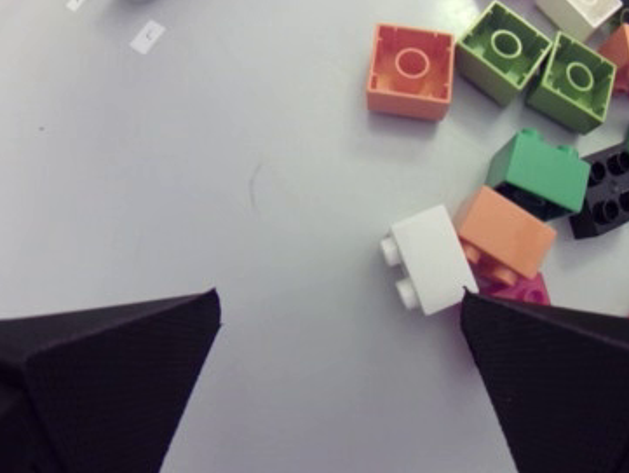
Question: Any idea how wide the white brick seen at (429, 264) is?
(A) 1.3 inches
(B) 0.8 inches
Answer: (B) 0.8 inches

Question: Can you estimate how long the white brick seen at (429, 264) is?
(A) 2.0 inches
(B) 1.2 inches
Answer: (B) 1.2 inches

Question: Camera-to-pale orange brick seen at (506, 233) range?
(A) 4.8 inches
(B) 6.8 inches
Answer: (A) 4.8 inches

